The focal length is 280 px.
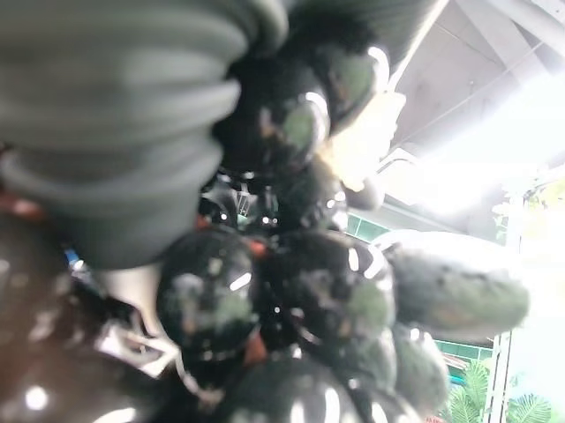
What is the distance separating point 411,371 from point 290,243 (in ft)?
0.202

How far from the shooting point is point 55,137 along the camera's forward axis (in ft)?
0.161

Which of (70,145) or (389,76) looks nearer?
(70,145)

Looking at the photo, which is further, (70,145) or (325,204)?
(325,204)

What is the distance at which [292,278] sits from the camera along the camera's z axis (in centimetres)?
6.7

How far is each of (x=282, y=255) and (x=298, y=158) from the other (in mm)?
26

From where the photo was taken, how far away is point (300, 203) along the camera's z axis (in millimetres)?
84

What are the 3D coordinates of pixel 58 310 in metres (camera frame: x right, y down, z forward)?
(-0.062, 0.025, 0.083)

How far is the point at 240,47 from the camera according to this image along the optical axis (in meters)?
0.057

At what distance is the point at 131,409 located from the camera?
7.9cm

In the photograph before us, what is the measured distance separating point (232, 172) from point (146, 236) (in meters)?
0.029

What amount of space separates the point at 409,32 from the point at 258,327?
0.089m

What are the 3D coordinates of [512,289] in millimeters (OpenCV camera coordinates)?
(61, 16, 71)

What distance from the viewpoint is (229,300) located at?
6.3 cm

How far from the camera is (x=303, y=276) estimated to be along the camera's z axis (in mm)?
65

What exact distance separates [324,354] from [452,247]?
0.156 ft

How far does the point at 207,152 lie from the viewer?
65 mm

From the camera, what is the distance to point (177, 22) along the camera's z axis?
0.150 ft

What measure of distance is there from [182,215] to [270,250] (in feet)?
0.079

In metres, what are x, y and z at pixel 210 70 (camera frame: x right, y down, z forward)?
(-0.011, -0.030, 0.054)
